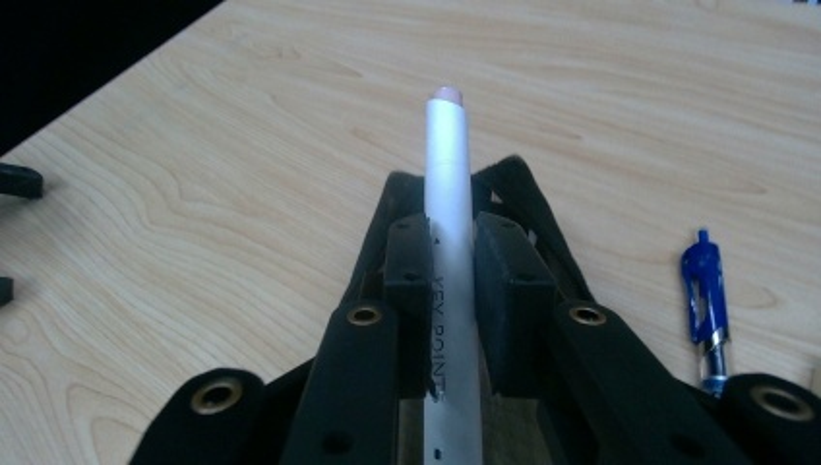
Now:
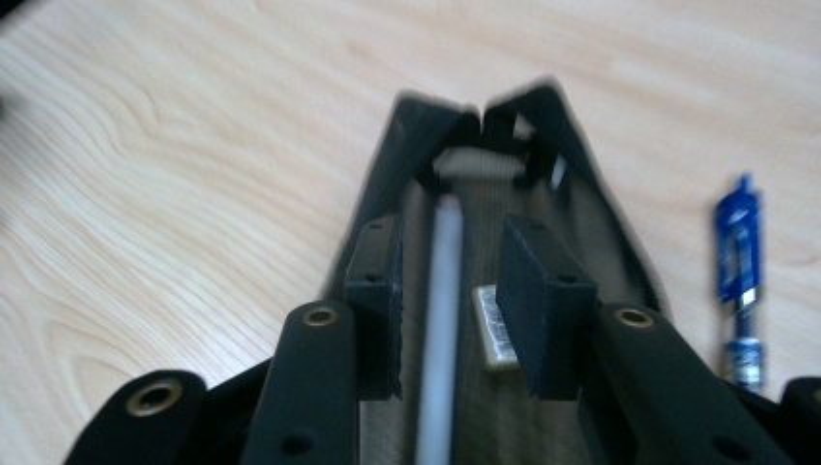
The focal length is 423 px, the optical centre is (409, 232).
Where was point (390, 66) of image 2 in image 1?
[388, 147]
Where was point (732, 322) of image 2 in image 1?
[705, 362]
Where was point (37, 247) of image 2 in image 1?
[65, 313]
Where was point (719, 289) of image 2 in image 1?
[691, 333]
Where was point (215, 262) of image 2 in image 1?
[229, 323]
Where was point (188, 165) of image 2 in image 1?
[207, 236]
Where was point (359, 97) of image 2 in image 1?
[361, 174]
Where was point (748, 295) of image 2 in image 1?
[716, 335]
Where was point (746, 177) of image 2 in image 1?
[703, 232]
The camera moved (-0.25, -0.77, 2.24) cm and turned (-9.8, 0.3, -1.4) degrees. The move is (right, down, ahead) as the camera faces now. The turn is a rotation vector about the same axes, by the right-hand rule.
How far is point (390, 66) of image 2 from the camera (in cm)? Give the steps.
In image 1: (388, 147)
Lens distortion: small
Corrected for the turn = (388, 147) rotated by (9.8, -0.3, 1.4) degrees = (388, 68)
Disparity in x = 388 - 390 = -2 px, too small to triangulate
Estimated depth ≈ 25.1 cm
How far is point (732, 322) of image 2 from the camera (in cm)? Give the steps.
In image 1: (705, 362)
Lens distortion: small
Corrected for the turn = (705, 362) rotated by (9.8, -0.3, 1.4) degrees = (688, 293)
Disparity in x = 688 - 732 = -44 px
Pixels from centre = 688 - 409 = 279 px
Depth = (focal length · move right - pixels from centre · move ahead) / disparity = (423 · (-0.25) - 279 · 2.24) / (-44) = (-105.75 - 624.96) / (-44) = -730.71 / (-44) = 16.6 cm
